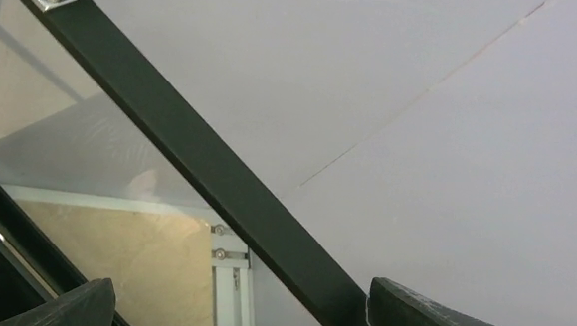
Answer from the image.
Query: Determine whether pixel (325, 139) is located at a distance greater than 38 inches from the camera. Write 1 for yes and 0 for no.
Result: 0
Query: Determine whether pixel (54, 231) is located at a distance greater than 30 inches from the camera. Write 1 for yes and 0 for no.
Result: 0
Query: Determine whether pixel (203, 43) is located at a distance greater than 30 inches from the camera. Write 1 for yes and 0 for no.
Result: 0
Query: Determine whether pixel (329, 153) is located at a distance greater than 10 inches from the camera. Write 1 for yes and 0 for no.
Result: 1
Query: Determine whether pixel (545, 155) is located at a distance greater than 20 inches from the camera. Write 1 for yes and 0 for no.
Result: 0
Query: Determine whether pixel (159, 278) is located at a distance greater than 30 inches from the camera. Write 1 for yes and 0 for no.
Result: 0
